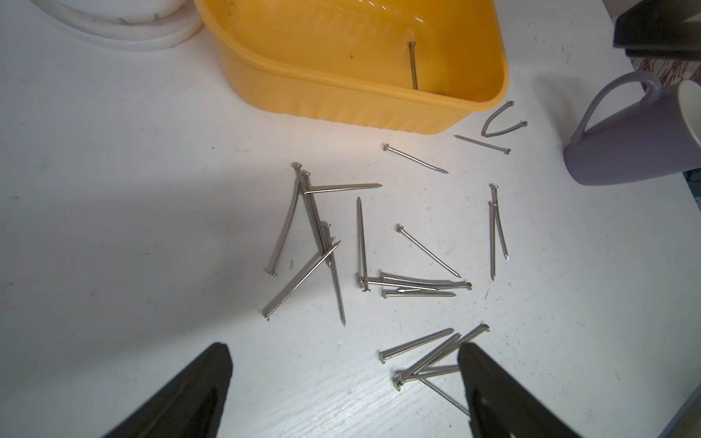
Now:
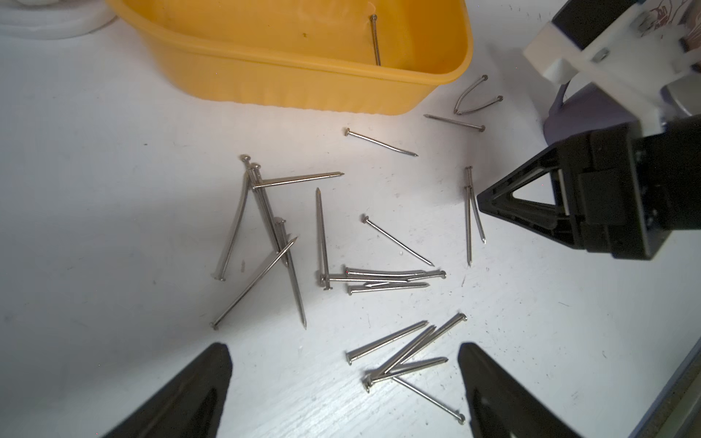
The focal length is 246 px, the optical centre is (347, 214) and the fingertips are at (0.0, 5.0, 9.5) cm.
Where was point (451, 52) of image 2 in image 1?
[487, 83]
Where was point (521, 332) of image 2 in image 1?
[539, 347]
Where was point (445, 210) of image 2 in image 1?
[472, 225]
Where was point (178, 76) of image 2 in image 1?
[244, 89]
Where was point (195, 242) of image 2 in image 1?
[252, 238]
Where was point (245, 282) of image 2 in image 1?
[293, 279]
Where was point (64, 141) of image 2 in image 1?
[146, 140]
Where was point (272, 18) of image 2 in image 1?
[324, 41]
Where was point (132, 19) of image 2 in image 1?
[221, 36]
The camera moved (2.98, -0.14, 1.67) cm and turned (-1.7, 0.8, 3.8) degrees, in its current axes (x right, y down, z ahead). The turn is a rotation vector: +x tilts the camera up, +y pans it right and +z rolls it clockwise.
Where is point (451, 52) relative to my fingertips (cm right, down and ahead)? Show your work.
In image 1: (487, 83)
Lens distortion: small
Without the rotation = (487, 83) rotated by (1.7, -0.8, -3.8) degrees = (476, 65)
Shift in x = 476 - 451 = 25 px
Pixels from centre = 476 - 347 = 129 px
Depth = (focal length * move right - pixels from centre * move ahead) / shift = (246 * 2.98 - 129 * 1.67) / 25 = (733.08 - 215.43) / 25 = 517.65 / 25 = 20.7 cm
Right of the camera ~ 8.8 cm
Down from the camera ~ -12.8 cm
Offset = (right, down, depth) - fingertips = (8.8, -12.8, 20.7) - (0.0, 5.0, 9.5) = (8.8, -17.8, 11.2) cm
If I closed now, would that point be between the fingertips? no
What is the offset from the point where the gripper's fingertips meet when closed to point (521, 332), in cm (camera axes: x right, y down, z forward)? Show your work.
In image 1: (539, 347)
Lens distortion: small
Without the rotation = (539, 347) rotated by (1.7, -0.8, -3.8) degrees = (539, 324)
Shift in x = 539 - 521 = 18 px
Pixels from centre = 539 - 347 = 192 px
Depth = (focal length * move right - pixels from centre * move ahead) / shift = (246 * 2.98 - 192 * 1.67) / 18 = (733.08 - 320.64) / 18 = 412.44 / 18 = 22.9 cm
Right of the camera ~ 16.3 cm
Down from the camera ~ 10.3 cm
Offset = (right, down, depth) - fingertips = (16.3, 10.3, 22.9) - (0.0, 5.0, 9.5) = (16.3, 5.3, 13.4) cm
If I closed now, would that point be between the fingertips? no
